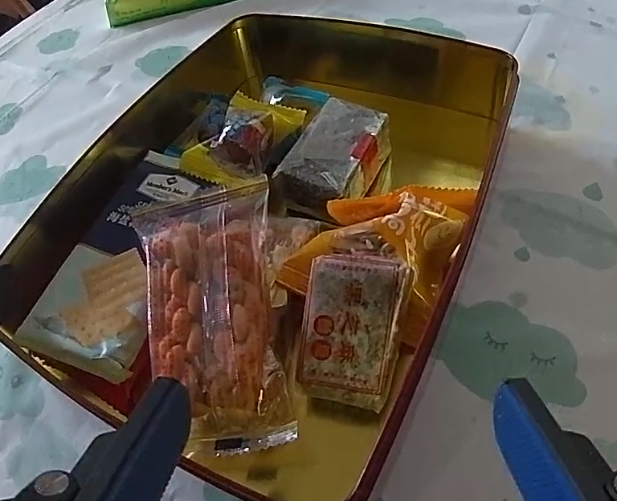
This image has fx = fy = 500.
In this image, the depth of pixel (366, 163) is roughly 23.0 centimeters.
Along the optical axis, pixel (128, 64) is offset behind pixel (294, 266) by 17.8 centimeters.
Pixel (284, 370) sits 18.0 centimeters from the camera.
